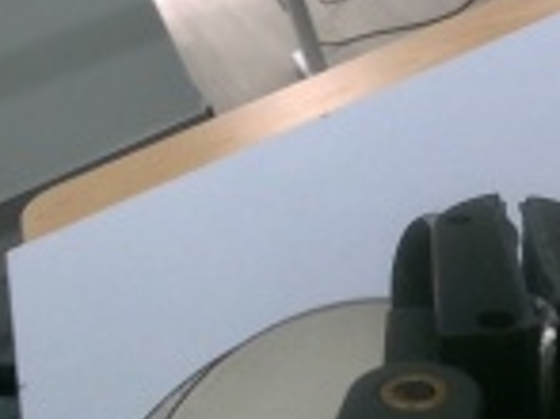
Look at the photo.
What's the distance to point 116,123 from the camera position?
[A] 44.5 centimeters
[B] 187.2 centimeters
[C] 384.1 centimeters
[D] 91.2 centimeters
B

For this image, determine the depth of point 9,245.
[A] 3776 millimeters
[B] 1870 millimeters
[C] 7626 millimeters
B

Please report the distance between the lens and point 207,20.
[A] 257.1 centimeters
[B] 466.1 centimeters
A

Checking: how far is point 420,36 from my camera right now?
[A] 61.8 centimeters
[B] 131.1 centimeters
A

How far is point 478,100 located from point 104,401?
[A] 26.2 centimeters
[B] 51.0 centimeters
A

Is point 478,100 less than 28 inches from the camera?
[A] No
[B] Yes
B

